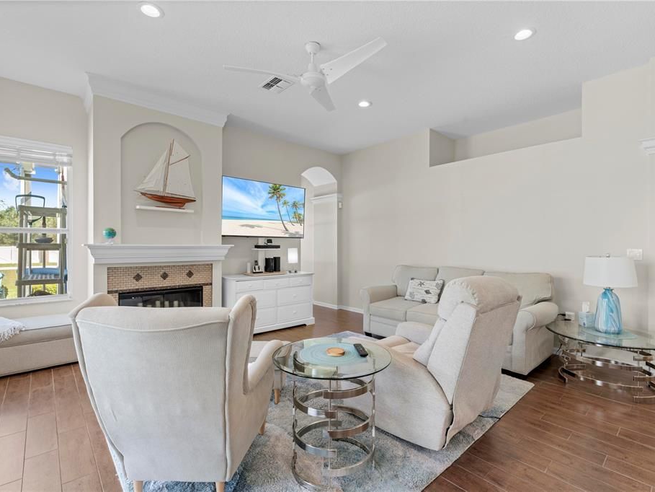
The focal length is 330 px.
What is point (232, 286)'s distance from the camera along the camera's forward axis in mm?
4438

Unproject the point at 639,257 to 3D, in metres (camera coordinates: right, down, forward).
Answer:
(3.09, 0.11, 3.19)

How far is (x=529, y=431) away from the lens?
7.30 feet

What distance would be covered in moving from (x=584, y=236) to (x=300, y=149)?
428 cm

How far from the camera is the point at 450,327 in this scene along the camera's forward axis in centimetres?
179

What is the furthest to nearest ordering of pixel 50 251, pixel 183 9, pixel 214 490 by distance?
1. pixel 50 251
2. pixel 183 9
3. pixel 214 490

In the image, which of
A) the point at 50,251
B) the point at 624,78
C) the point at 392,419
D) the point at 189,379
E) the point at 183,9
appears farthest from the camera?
the point at 50,251

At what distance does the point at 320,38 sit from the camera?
2.75m

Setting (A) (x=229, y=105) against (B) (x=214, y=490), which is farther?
(A) (x=229, y=105)

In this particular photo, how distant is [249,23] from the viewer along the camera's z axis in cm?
259

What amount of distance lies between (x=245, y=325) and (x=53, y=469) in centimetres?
161

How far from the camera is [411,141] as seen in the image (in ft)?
17.2

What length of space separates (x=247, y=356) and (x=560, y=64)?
3.82 metres

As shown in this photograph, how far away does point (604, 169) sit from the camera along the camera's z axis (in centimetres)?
344

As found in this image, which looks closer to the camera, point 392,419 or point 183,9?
point 392,419

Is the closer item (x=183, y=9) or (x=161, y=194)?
(x=183, y=9)

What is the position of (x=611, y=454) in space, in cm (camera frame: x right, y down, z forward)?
(174, 127, 198)

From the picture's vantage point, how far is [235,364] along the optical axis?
139 cm

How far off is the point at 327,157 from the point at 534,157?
3417 mm

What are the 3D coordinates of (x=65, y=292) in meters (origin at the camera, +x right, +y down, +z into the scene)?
(-3.10, 0.55, 3.91)

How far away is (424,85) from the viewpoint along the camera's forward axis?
359 cm

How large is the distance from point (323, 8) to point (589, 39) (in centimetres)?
228

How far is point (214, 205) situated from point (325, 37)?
253 centimetres
